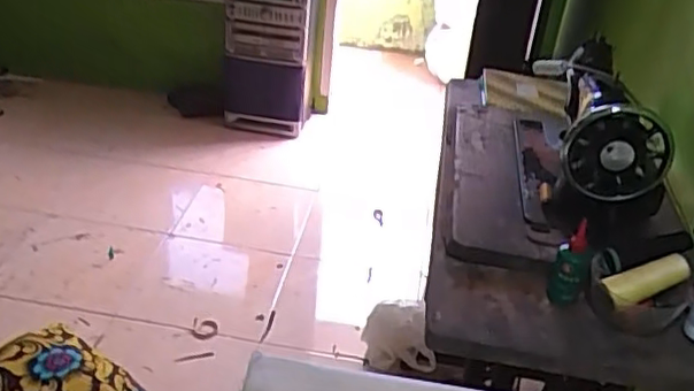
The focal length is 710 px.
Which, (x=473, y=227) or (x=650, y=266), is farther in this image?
(x=473, y=227)

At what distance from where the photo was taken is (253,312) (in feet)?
6.809

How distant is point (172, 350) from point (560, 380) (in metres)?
1.268

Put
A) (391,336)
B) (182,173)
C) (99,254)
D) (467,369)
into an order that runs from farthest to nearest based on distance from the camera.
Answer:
(182,173)
(99,254)
(391,336)
(467,369)

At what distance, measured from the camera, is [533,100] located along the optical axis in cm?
150.3

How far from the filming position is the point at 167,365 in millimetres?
1837

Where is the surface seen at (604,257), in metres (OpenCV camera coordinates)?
(0.340, 0.081, 0.937)

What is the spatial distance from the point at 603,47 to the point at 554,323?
519 millimetres

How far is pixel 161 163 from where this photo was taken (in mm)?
2672

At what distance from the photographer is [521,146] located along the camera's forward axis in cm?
129.0

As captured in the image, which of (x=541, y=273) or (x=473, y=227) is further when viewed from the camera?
(x=473, y=227)

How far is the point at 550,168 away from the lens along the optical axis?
1162 millimetres

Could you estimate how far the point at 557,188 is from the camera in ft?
3.744

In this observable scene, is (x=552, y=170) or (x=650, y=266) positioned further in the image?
(x=552, y=170)

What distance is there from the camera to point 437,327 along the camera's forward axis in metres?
0.888

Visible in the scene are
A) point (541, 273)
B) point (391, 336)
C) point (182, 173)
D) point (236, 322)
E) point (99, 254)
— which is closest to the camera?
point (541, 273)

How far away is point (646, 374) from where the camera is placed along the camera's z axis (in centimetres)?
85.3

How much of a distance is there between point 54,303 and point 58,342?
71.6 centimetres

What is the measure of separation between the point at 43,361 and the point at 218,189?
54.35 inches

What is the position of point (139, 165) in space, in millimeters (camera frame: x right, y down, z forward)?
(-760, -112, 2604)

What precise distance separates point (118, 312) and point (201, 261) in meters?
0.339

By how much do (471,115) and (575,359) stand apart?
0.648m

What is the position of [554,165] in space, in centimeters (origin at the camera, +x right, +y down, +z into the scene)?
(33.8, -5.0, 115.8)
